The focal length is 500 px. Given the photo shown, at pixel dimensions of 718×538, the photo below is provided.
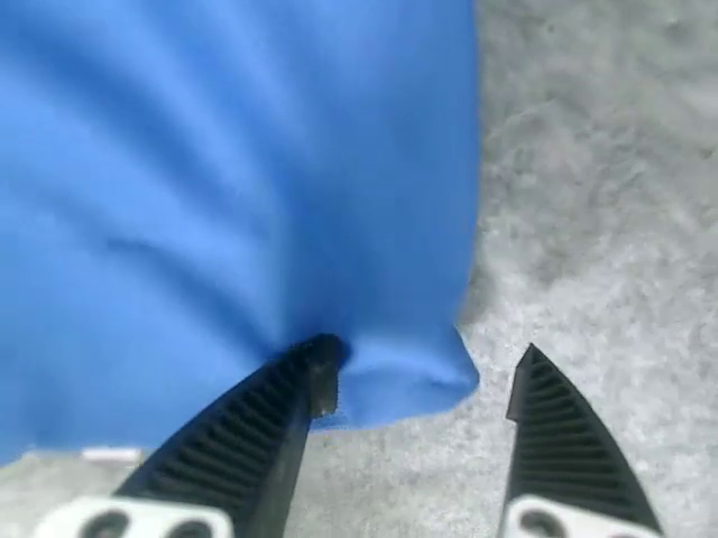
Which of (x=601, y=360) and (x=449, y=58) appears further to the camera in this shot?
(x=601, y=360)

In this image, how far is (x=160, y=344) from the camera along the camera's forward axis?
0.434ft

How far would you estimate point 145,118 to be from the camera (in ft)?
0.346

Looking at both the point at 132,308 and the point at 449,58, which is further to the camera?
the point at 132,308

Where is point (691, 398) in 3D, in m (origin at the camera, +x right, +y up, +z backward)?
(0.099, -0.040, -0.155)

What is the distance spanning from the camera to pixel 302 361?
11.9 cm

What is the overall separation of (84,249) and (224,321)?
36mm

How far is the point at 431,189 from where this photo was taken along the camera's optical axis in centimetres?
11.2

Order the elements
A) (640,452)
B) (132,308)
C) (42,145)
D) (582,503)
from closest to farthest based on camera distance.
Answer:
(582,503) < (42,145) < (132,308) < (640,452)

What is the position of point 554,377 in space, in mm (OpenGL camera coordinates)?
(39, -23, -107)

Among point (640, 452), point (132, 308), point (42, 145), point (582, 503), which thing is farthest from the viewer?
point (640, 452)

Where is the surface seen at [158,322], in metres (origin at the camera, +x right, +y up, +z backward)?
(-0.053, -0.013, -0.129)

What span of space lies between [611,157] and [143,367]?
0.129m

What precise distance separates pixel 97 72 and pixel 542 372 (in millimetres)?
110

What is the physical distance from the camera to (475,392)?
0.153 m

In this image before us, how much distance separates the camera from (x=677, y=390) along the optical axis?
6.05 inches

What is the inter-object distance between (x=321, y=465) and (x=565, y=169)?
115mm

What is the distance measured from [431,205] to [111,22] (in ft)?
0.237

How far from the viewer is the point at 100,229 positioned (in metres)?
0.117

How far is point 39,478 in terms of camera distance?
0.156 metres

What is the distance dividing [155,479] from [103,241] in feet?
0.201

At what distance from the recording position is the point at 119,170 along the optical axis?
0.363ft

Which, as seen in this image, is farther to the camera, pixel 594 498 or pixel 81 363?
pixel 81 363
